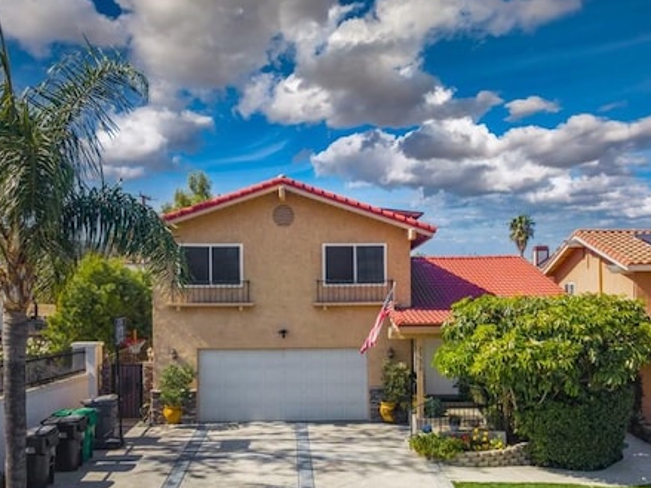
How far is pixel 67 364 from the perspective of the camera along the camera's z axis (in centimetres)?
1698

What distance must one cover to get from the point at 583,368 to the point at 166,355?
1246 centimetres

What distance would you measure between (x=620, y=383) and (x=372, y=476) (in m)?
5.88

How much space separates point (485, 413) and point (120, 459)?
943 cm

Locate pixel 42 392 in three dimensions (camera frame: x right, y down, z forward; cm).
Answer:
(-714, 375, 1457)

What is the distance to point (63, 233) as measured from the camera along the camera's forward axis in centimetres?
944

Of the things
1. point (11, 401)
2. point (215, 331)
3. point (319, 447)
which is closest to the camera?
point (11, 401)

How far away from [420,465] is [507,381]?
9.50 ft

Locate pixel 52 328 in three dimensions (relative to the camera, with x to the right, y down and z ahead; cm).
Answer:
(-1055, 330, 2255)

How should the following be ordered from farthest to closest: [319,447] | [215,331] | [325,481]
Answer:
[215,331], [319,447], [325,481]

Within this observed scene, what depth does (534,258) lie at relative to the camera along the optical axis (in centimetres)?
3193

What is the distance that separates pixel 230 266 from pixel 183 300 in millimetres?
1866

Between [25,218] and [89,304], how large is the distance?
48.7 feet

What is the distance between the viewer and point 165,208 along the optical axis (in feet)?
122

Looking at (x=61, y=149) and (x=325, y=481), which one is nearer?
(x=61, y=149)

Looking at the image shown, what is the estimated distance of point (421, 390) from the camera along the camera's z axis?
54.5 ft

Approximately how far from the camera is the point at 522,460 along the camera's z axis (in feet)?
45.1

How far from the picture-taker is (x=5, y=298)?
9087mm

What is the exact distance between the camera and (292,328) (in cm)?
1903

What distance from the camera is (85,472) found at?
42.7 ft

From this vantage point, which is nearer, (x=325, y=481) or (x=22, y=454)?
(x=22, y=454)

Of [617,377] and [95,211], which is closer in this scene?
[95,211]

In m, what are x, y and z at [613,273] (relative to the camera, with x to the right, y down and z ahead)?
(10.31, 1.08, 20.72)
